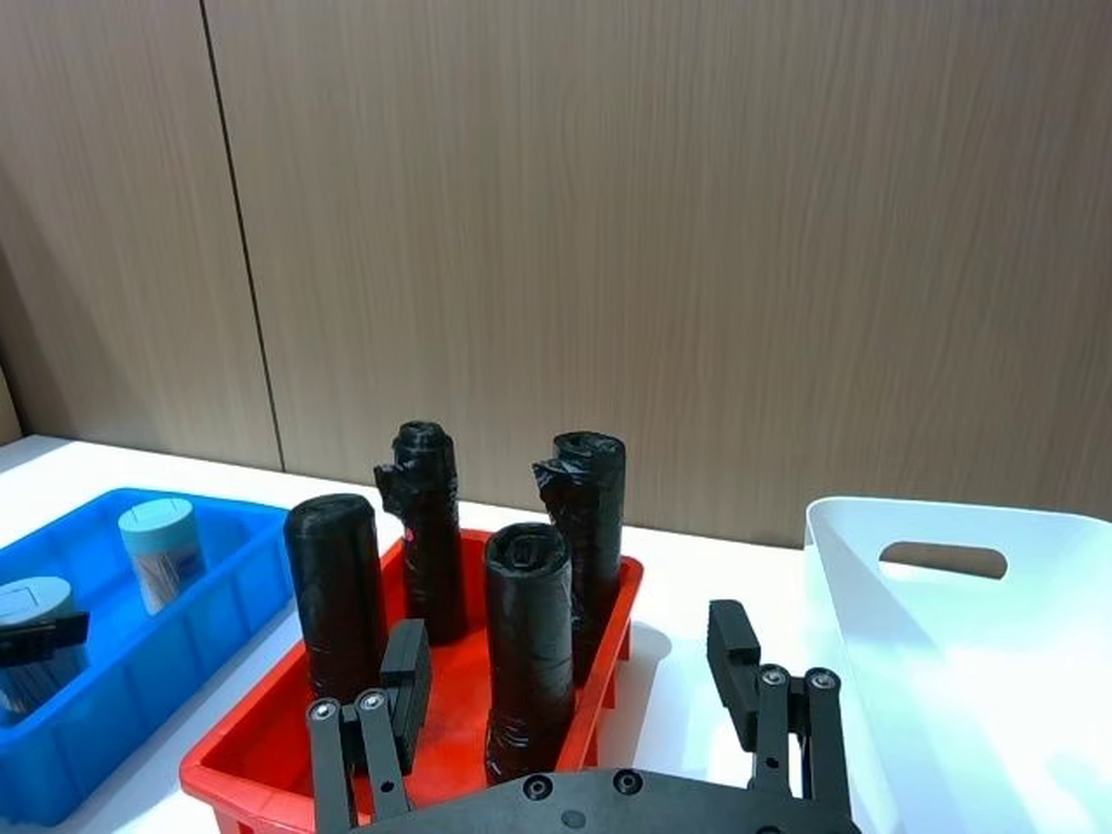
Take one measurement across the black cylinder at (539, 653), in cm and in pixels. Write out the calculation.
True size ≈ 3.8 cm
Edges: (490, 653), (570, 653)
Apparent size = 570 - 490 = 80 px
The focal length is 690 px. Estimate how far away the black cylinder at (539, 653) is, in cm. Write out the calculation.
Depth = focal length · true size / apparent size = 690 · 3.8 / 80 = 32.8 cm
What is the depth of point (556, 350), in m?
0.618
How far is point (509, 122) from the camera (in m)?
0.560
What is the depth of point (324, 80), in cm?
59.6
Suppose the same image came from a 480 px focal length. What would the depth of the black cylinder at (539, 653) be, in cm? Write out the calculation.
Depth = focal length · true size / apparent size = 480 · 3.8 / 80 = 22.8 cm
